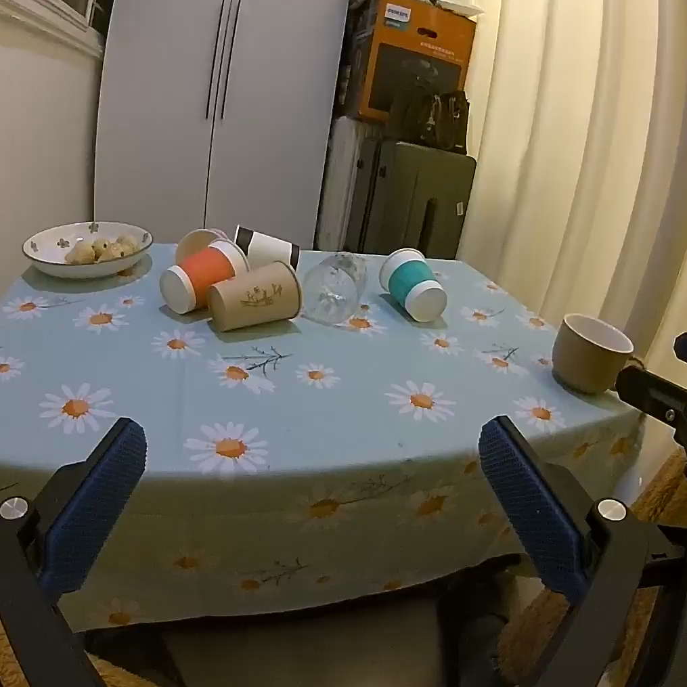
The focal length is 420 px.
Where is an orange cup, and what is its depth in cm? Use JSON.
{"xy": [183, 285], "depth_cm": 44.6}
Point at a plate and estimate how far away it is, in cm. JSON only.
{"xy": [48, 248], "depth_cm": 56.2}
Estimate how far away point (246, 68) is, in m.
1.55
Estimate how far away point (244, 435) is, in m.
0.31
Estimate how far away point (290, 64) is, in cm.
158.0
